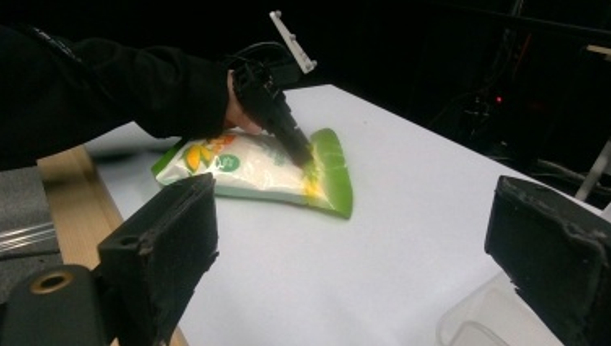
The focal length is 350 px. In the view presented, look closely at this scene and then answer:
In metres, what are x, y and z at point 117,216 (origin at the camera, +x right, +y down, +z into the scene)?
(-0.190, 0.045, 0.362)

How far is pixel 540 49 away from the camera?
182.3cm

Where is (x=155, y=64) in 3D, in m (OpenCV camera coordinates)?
(-0.157, -0.114, 0.375)

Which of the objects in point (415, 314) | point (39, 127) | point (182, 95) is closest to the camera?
point (415, 314)

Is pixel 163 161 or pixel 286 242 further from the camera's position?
pixel 163 161

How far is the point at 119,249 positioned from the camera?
62 mm

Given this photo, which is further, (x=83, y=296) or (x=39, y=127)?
(x=39, y=127)

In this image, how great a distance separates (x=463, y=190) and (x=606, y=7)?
141.8 centimetres

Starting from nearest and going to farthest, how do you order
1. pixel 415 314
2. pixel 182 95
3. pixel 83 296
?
pixel 83 296 → pixel 415 314 → pixel 182 95

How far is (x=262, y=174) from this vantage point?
1.293ft

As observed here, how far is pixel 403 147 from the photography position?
0.556 meters

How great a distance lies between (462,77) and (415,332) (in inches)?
62.08

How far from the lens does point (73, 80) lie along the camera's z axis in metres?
0.333

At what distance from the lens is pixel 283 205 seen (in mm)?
393

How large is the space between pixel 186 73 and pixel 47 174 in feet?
0.705

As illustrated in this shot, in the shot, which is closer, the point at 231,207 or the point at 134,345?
the point at 134,345

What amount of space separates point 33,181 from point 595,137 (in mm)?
2555

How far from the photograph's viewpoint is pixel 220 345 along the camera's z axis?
244 mm

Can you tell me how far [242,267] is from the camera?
30.9cm

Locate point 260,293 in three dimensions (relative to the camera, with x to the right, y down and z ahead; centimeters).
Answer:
(-3.6, 9.7, 28.6)

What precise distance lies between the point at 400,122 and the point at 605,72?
1.586 m

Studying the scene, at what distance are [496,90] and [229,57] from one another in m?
2.035

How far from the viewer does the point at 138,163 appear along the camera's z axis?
44.0 cm
